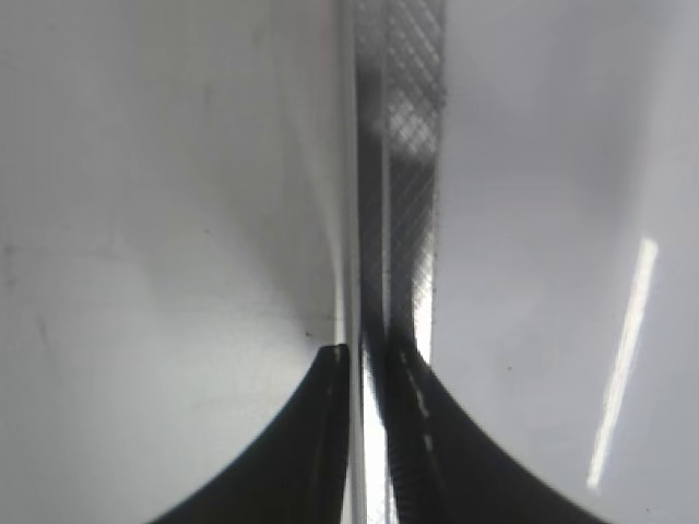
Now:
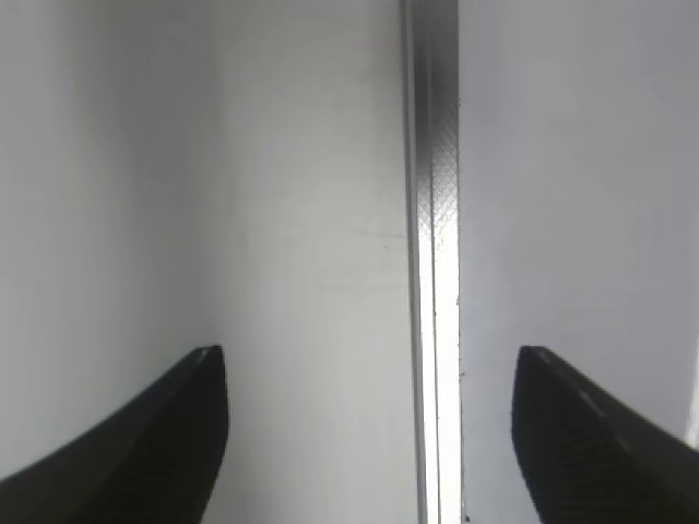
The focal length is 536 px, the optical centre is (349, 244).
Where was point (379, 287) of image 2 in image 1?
hidden
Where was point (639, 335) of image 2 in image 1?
out of view
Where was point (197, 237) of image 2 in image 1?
out of view
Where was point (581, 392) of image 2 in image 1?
on the gripper
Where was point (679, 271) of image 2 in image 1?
out of view
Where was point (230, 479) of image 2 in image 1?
out of view
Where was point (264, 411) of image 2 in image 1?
out of view
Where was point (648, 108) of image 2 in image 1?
out of view
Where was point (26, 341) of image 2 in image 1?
out of view
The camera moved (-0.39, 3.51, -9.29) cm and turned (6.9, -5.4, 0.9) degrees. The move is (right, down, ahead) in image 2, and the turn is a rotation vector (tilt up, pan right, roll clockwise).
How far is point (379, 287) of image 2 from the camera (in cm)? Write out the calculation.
Match in image 1: hidden, so can't triangulate
Estimated depth ≈ 21.9 cm
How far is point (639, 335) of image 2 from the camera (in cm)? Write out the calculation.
Match in image 1: out of view, so can't triangulate
Estimated depth ≈ 22.7 cm
